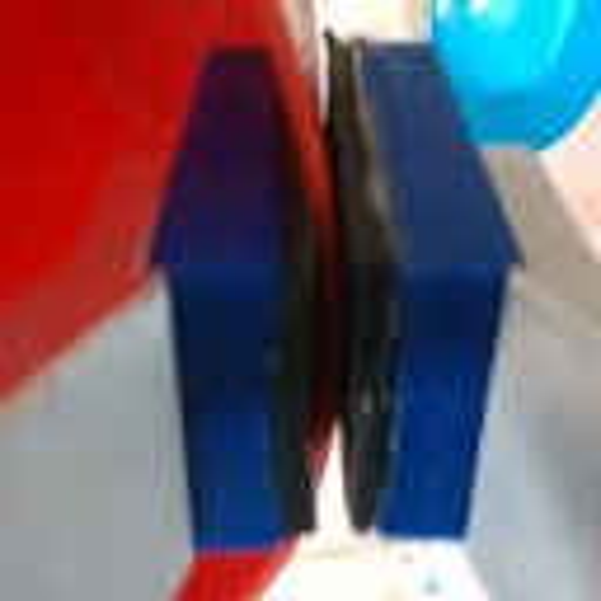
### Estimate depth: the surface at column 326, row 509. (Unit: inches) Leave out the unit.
18.2

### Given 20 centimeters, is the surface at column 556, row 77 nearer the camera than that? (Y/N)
N

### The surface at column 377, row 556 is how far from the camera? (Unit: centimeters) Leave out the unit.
47.7

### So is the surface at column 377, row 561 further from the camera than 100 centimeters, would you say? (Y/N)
N

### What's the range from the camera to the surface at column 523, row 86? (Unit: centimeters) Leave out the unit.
38.2

